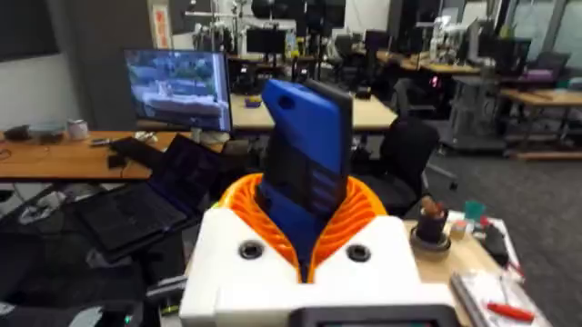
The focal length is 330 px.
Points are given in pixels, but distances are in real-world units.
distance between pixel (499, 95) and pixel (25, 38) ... 427 cm
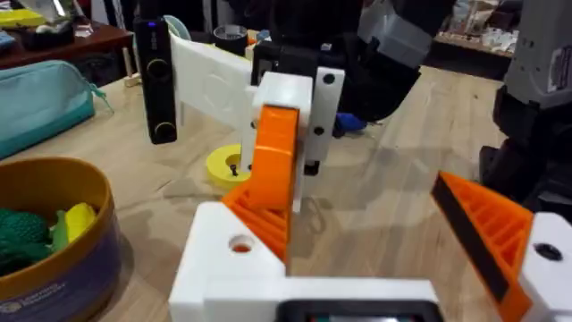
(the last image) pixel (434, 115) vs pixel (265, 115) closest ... pixel (265, 115)
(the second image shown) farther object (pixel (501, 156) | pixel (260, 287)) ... pixel (501, 156)
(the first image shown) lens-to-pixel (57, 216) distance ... 220 cm
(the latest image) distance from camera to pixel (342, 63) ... 22 cm
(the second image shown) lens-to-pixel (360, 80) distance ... 28 cm
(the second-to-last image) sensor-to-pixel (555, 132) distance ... 383 cm
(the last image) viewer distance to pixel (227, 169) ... 44 cm
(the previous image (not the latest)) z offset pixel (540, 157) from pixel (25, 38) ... 133 cm
